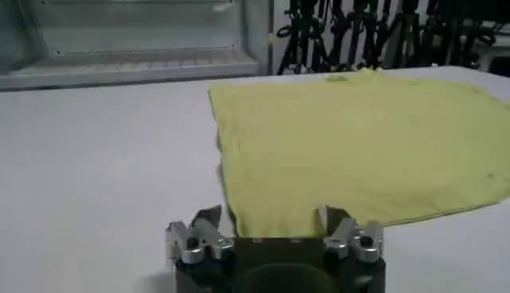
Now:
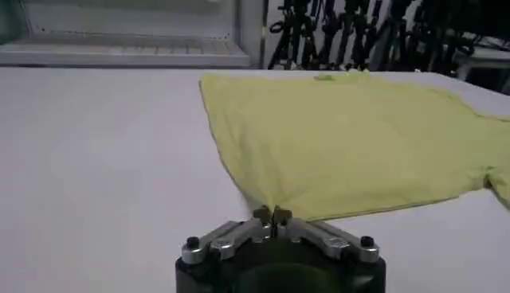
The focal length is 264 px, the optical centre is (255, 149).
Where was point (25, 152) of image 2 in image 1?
[31, 176]
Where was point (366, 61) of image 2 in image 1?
[378, 59]
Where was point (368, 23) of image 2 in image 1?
[378, 20]
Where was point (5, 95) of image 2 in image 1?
[18, 118]
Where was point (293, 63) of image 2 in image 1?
[303, 66]
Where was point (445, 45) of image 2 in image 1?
[463, 36]
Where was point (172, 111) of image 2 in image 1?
[179, 125]
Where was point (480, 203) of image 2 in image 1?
out of view
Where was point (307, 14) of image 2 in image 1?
[315, 16]
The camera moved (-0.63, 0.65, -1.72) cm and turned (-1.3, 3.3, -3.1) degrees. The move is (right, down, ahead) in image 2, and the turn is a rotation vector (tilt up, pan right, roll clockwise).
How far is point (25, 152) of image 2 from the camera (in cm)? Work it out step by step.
In image 1: (31, 176)
Lens distortion: small
Corrected for the turn = (31, 176) rotated by (1.3, -3.3, 3.1) degrees = (3, 158)
Disparity in x = 3 - 25 = -22 px
Pixels from centre = 3 - 255 = -252 px
Depth = (focal length * move right - pixels from centre * move ahead) / disparity = (264 * (-0.63) - (-252) * (-1.72)) / (-22) = (-166.32 - 433.44) / (-22) = -599.76 / (-22) = 27.3 cm
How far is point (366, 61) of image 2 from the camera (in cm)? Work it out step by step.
In image 1: (378, 59)
Lens distortion: small
Corrected for the turn = (378, 59) rotated by (1.3, -3.3, 3.1) degrees = (366, 61)
Disparity in x = 366 - 366 = 0 px, too small to triangulate
Depth by eye ≈ 144.9 cm
